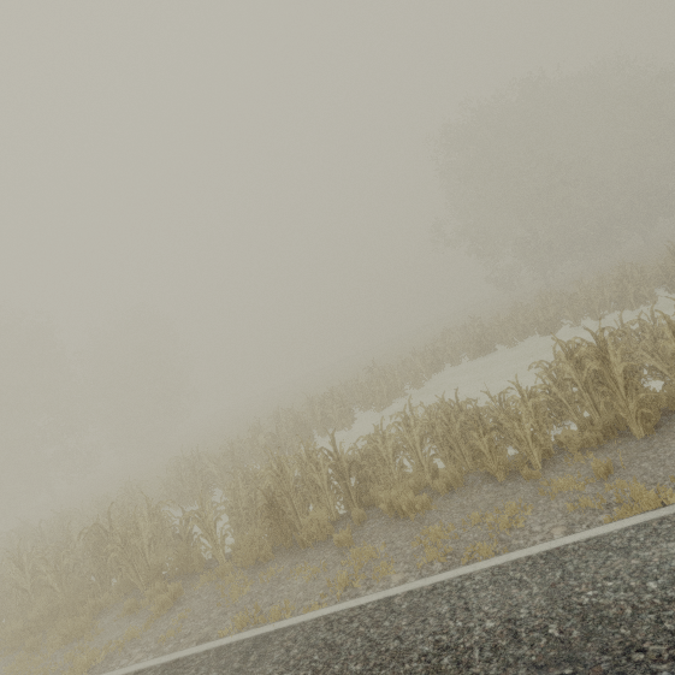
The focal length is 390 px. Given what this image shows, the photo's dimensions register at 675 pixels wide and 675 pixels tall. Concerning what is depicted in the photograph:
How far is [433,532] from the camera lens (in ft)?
19.9

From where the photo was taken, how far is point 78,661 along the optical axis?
690 centimetres

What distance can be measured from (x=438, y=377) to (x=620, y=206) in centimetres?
2477

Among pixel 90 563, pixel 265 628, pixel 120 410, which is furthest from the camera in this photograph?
pixel 120 410

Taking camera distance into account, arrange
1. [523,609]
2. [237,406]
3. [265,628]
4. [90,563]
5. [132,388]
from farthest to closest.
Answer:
[237,406] → [132,388] → [90,563] → [265,628] → [523,609]

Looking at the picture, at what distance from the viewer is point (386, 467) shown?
8853 millimetres

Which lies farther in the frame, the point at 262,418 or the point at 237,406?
the point at 237,406

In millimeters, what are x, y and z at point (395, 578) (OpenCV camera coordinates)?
(853, 3567, 5580)

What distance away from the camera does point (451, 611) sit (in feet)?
14.2

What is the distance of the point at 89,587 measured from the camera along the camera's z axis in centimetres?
988

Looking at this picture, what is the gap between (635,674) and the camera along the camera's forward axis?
290cm

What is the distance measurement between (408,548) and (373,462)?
315 centimetres

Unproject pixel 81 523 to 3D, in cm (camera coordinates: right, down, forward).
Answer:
(-1012, 741, 1516)

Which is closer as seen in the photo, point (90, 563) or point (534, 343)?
point (90, 563)

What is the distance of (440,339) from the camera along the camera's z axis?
880 inches

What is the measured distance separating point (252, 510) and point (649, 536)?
28.0ft

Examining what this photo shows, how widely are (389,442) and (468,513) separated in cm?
280

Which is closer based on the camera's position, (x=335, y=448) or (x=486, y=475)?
(x=486, y=475)

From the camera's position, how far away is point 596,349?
647cm

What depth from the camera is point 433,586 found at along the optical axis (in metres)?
4.88

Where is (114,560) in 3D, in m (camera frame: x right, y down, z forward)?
(-5.65, 5.68, 9.72)
